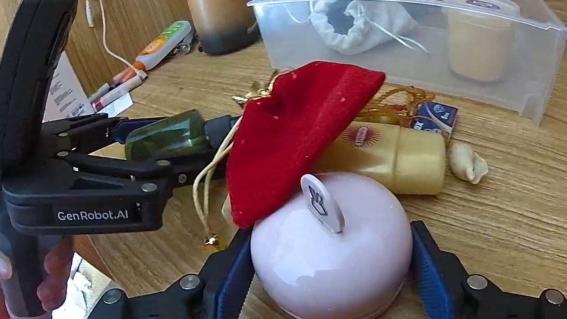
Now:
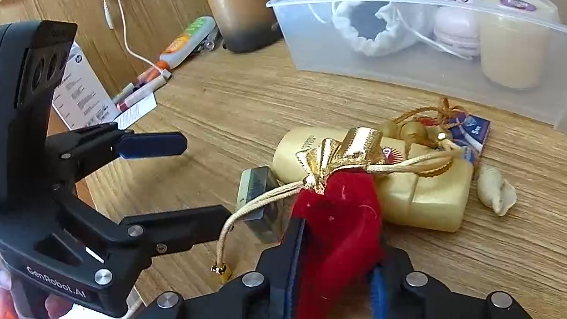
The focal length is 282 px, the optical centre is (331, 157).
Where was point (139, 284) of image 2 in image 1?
[117, 271]
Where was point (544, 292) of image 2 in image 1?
[523, 252]
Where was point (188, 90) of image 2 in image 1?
[165, 88]
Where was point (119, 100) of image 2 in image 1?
[95, 99]
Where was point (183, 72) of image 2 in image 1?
[159, 72]
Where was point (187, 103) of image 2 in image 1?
[164, 100]
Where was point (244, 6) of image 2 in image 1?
[223, 8]
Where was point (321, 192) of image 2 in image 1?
moved
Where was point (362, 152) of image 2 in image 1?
moved
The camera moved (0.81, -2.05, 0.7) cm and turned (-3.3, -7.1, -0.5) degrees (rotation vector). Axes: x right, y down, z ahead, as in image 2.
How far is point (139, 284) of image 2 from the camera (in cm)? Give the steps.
Same point in image 1: (117, 271)
Lens distortion: too large to triangulate
Depth by eye ≈ 13.5 cm
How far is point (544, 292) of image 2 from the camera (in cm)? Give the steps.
Same point in image 1: (523, 252)
Lens distortion: too large to triangulate
Depth by eye ≈ 9.0 cm
